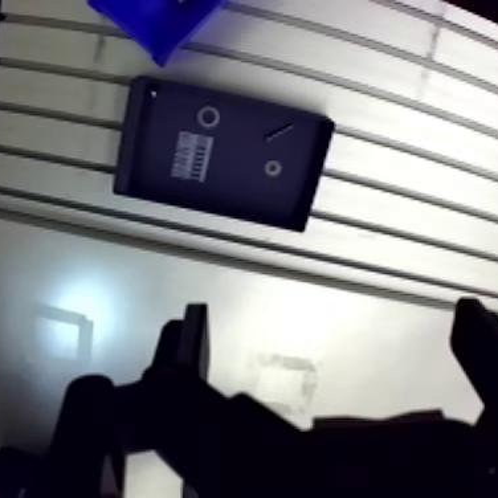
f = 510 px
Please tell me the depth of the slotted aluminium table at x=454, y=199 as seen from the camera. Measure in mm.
563mm
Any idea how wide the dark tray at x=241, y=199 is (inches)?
5.2in
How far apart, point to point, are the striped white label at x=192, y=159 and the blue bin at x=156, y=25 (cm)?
14.8cm
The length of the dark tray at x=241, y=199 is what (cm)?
21.0cm
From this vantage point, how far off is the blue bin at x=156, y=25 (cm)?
47.4cm
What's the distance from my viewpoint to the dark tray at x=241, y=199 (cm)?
55.3cm
